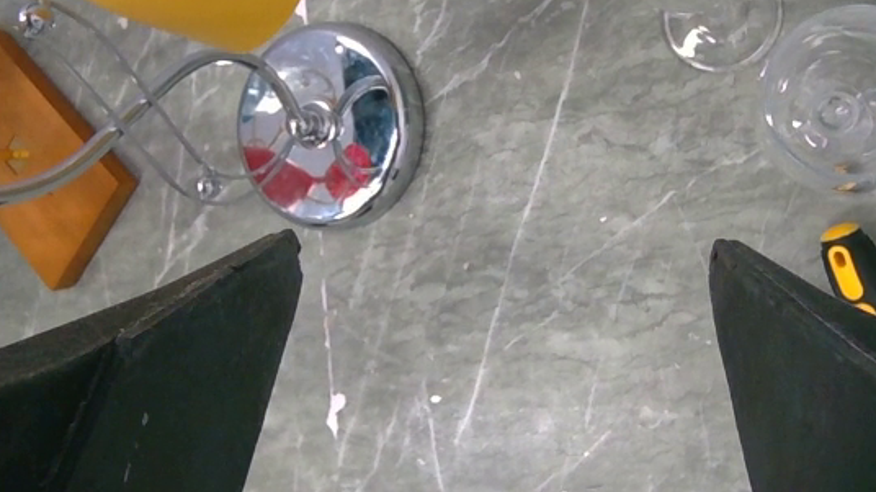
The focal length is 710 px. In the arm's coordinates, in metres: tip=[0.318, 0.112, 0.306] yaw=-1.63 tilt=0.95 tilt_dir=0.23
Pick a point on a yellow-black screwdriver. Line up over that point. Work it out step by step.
Yellow-black screwdriver: at (858, 272)
Where the gripper would land: (704, 201)
Error right in the picture ≈ 0.082 m
Error up in the picture ≈ -0.035 m
Picture right, in the arm's axes = (cos(yaw), sin(yaw)) = (cos(-1.63), sin(-1.63)) = (-0.059, -0.998)
Picture up, in the arm's axes = (-sin(yaw), cos(yaw)) = (0.998, -0.059)
Move = error right · picture right + error up · picture up = 0.082 · (-0.059, -0.998) + (-0.035) · (0.998, -0.059) = (-0.040, -0.080) m
Target = tip + move = (0.318, 0.112) + (-0.040, -0.080) = (0.278, 0.032) m
Length of the move = √((-0.040)² + (-0.080)²) = 0.089 m
Lined up before the move (within 0.02 m)? 0.089 ≥ 0.02, so no
